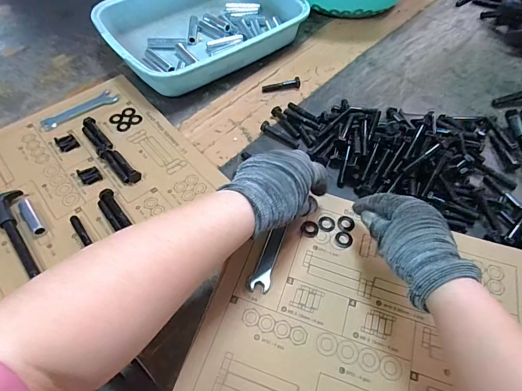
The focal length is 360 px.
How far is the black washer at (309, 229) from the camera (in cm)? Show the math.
Opposite edges: (300, 229), (318, 229)
Actual size across the line of sight ≈ 2.0 cm
Apparent size = 318 - 300 = 18 px
Distance from the camera = focal length · actual size / apparent size = 360 · 2.0 / 18 = 40.0 cm
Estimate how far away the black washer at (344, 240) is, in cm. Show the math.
Opposite edges: (334, 239), (352, 239)
Actual size across the line of sight ≈ 2.0 cm
Apparent size = 352 - 334 = 18 px
Distance from the camera = focal length · actual size / apparent size = 360 · 2.0 / 18 = 40.0 cm
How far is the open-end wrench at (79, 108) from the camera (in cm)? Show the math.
Opposite edges: (41, 126), (117, 94)
Actual size across the line of sight ≈ 12.1 cm
Apparent size = √((117 - 41)² + (126 - 94)²) = 82 px
Distance from the camera = focal length · actual size / apparent size = 360 · 12.1 / 82 = 53.1 cm
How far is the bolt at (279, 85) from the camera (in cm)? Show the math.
Opposite edges: (261, 88), (300, 82)
Actual size across the line of sight ≈ 6.2 cm
Apparent size = √((300 - 261)² + (88 - 82)²) = 39 px
Distance from the camera = focal length · actual size / apparent size = 360 · 6.2 / 39 = 57.2 cm
